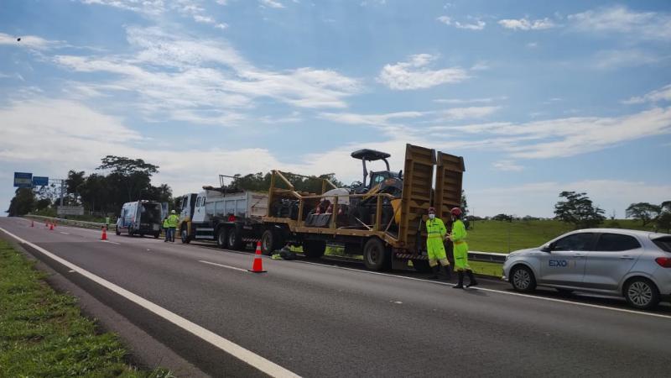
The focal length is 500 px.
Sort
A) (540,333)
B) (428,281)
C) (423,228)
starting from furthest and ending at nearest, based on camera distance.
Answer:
(423,228), (428,281), (540,333)

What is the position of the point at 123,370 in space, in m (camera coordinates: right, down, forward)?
(-1.85, 1.58, 4.39)

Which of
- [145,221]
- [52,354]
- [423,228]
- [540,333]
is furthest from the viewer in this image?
[145,221]

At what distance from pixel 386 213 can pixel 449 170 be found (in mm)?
2315

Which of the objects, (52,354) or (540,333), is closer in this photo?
(52,354)

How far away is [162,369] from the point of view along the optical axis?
4438 millimetres

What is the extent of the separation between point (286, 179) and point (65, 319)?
14281mm

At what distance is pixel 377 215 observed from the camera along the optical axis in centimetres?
1445

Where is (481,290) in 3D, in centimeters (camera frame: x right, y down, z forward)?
(306, 213, 1057)

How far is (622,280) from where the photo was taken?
920cm

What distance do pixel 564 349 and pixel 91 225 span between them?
57.5 metres

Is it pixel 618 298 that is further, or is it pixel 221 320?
pixel 618 298

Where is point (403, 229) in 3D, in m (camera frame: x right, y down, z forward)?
(1.86, 1.10, 13.65)

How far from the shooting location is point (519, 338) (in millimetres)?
6043

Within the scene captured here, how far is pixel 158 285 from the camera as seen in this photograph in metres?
9.46

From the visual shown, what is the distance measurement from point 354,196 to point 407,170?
2.32 meters

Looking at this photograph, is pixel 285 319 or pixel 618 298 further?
pixel 618 298

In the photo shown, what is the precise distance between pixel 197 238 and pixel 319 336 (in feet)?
67.6

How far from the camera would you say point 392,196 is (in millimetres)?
14469

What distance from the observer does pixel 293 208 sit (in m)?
19.1

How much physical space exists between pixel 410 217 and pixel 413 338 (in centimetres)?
812

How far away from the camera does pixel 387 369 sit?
4637 mm

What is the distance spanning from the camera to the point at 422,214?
46.4 feet
